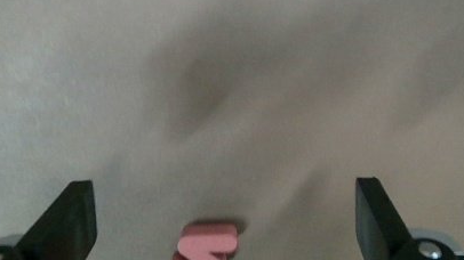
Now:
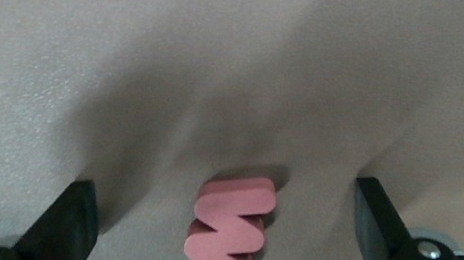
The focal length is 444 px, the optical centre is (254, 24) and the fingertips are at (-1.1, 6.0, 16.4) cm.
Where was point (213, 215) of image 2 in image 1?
[190, 251]
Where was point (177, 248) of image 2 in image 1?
out of view
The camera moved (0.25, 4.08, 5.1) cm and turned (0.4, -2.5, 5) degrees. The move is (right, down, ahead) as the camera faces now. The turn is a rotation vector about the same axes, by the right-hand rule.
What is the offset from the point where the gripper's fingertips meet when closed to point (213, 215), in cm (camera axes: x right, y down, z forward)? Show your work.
In image 1: (190, 251)
Lens distortion: small
Without the rotation = (190, 251) rotated by (-0.4, 2.5, -5) degrees = (230, 258)
Shift in y = 258 - 215 = 43 px
Pixels from centre = 258 - 24 = 234 px
Depth = (focal length · move down - pixels from centre · move ahead) / shift = (444 · 4.08 - 234 · 5.1) / 43 = (1811.52 - 1193.4) / 43 = 618.12 / 43 = 14.4 cm
Right of the camera = (x - centre x) · depth / focal length = (213 - 254) · 14.4 / 444 = -1.3 cm
Down from the camera = (y - centre y) · depth / focal length = (215 - 24) · 14.4 / 444 = 6.2 cm
Offset = (right, down, depth) - fingertips = (-1.3, 6.2, 14.4) - (-1.1, 6.0, 16.4) = (-0.2, 0.2, -2.0) cm
Between the fingers? yes
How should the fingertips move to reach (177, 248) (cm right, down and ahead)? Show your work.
In image 1: out of view, so can't triangulate
Depth ≈ 14.8 cm
Right of the camera = (x - centre x) · depth / focal length = (177 - 254) · 14.8 / 444 = -2.6 cm
Down from the camera = (y - centre y) · depth / focal length = (248 - 24) · 14.8 / 444 = 7.5 cm
Offset = (right, down, depth) - fingertips = (-2.6, 7.5, 14.8) - (-1.1, 6.0, 16.4) = (-1.5, 1.5, -1.6) cm
Between the fingers? maybe
